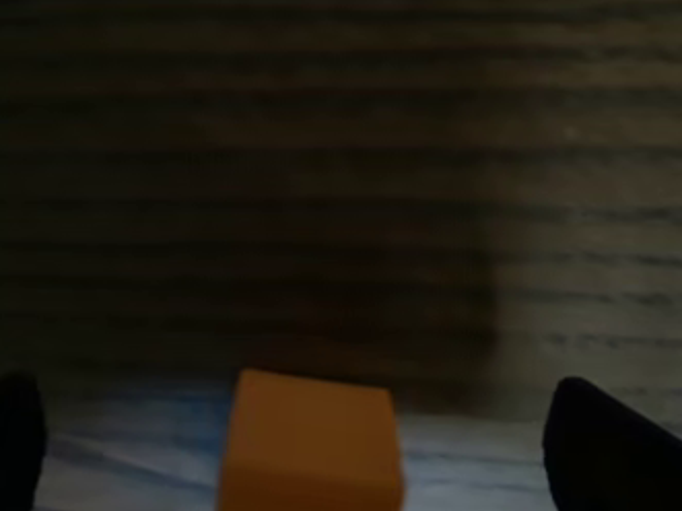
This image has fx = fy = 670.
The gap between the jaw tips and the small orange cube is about 0.7 centimeters.
